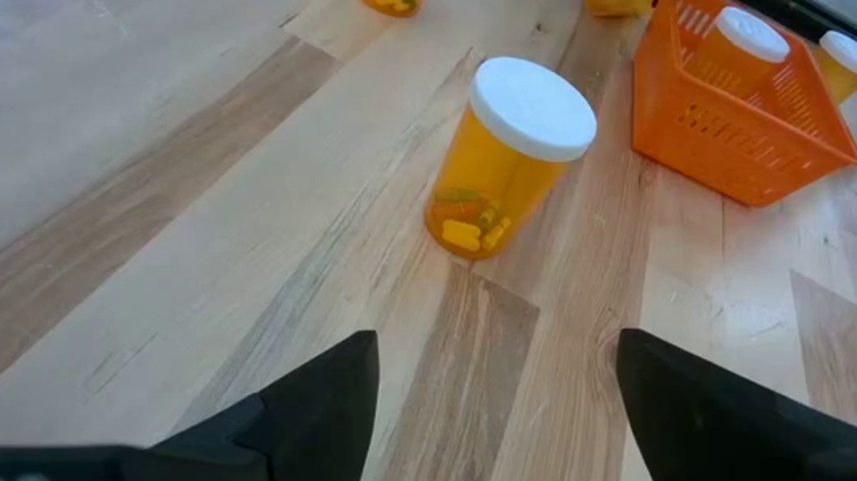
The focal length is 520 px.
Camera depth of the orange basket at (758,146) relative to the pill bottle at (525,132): farther.
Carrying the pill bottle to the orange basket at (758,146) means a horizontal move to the right in the frame.
